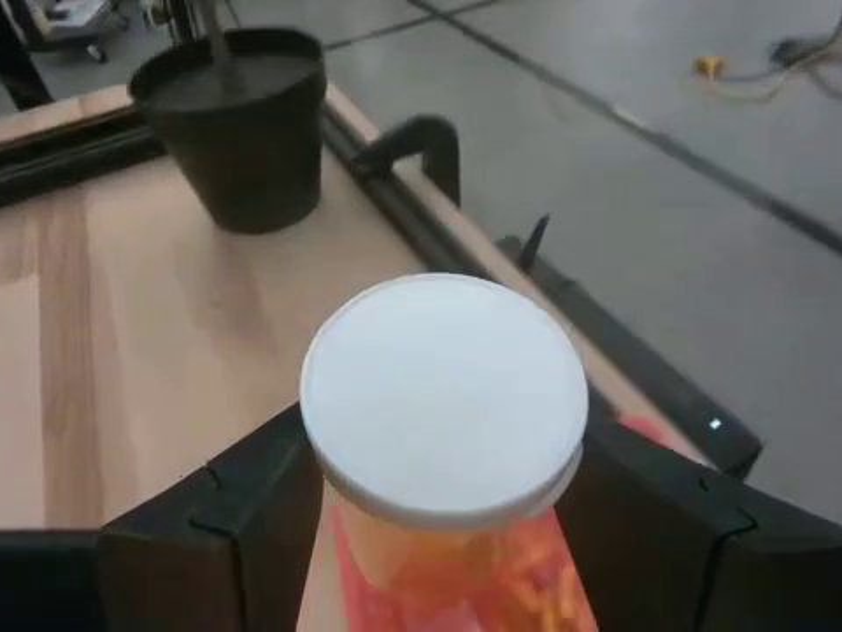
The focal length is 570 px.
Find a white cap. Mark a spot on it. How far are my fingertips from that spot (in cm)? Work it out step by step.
Where the fingertips would meet: pixel (436, 417), depth: about 10.9 cm
White cap: pixel (446, 395), depth: about 8.7 cm
Forward = object depth - fingertip depth = 8.7 - 10.9 = -2.2 cm
Right of the fingertips: about -0.1 cm
Down from the fingertips: about -0.7 cm
Total distance = sqrt(forward^2 + right^2 + down^2) = sqrt((-2.2)^2 + (-0.1)^2 + (-0.7)^2) = 2.3 cm
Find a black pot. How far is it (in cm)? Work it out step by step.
Location: (244, 141)
Edges: (153, 130), (318, 130)
Apparent size = 318 - 153 = 165 px
Real size: about 9.5 cm
Depth = focal length * real size / apparent size = 570 * 9.5 / 165 = 32.8 cm
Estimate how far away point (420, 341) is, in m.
0.093
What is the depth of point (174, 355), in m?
0.317
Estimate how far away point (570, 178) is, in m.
1.823
